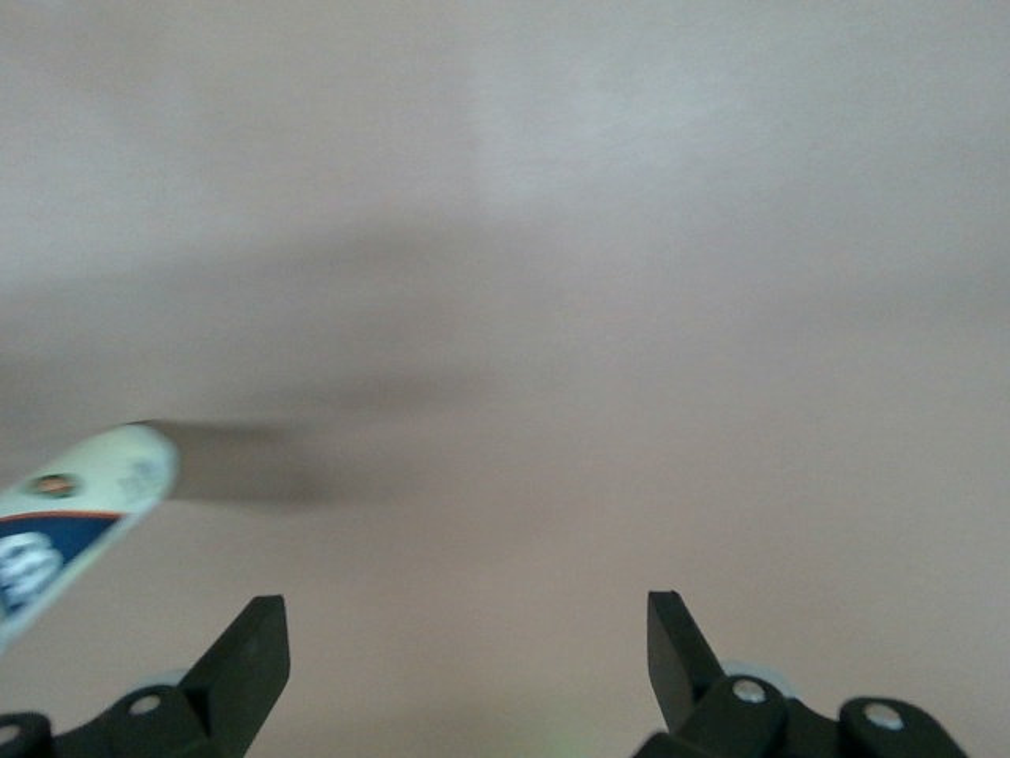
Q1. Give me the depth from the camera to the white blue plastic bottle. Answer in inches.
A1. Maybe 15.1 inches.

